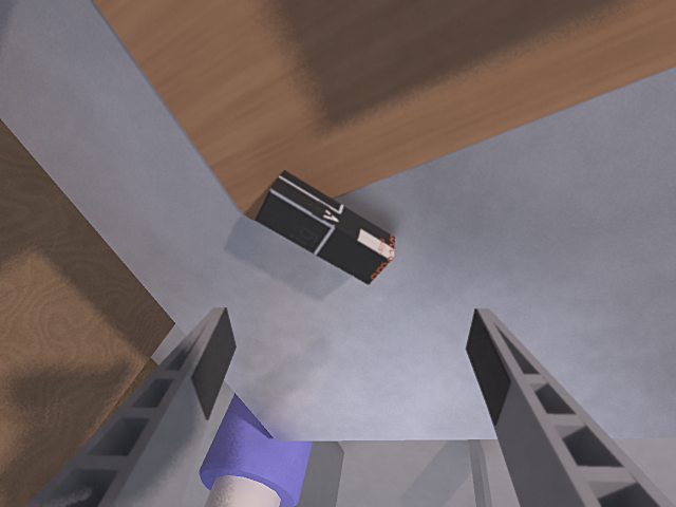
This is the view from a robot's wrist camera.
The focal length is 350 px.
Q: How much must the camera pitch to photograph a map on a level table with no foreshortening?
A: 37 deg
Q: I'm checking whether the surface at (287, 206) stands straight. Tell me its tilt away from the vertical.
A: 89 deg
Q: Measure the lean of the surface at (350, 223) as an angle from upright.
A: 0 deg
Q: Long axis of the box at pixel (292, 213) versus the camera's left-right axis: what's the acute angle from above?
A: 30 deg
